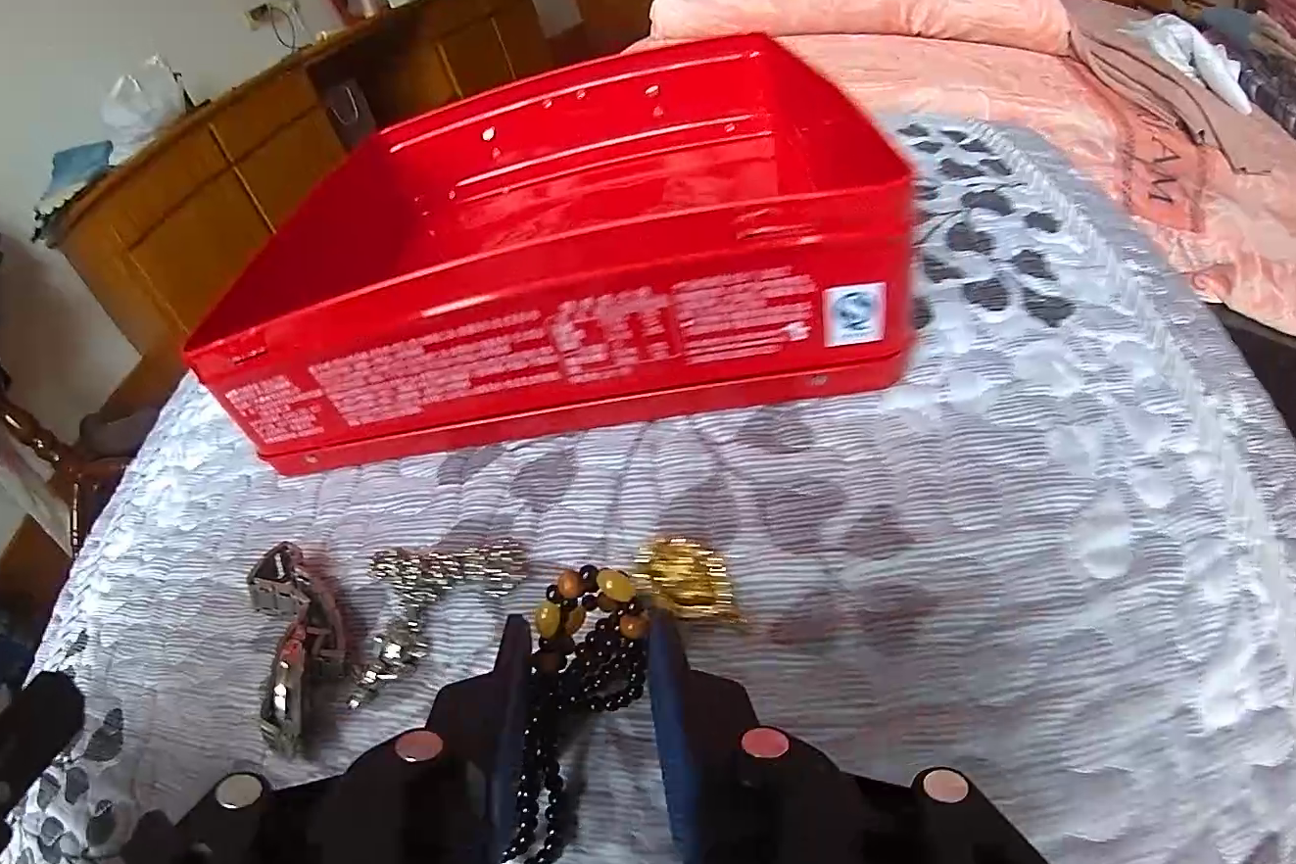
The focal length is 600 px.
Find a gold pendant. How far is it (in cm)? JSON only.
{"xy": [689, 576], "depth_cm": 14.4}
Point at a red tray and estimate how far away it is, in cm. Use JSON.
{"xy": [667, 231], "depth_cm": 13.4}
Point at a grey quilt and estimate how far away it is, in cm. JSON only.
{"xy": [1059, 567], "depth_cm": 11.5}
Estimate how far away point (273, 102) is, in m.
1.277
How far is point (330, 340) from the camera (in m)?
0.166
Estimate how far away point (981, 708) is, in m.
0.104
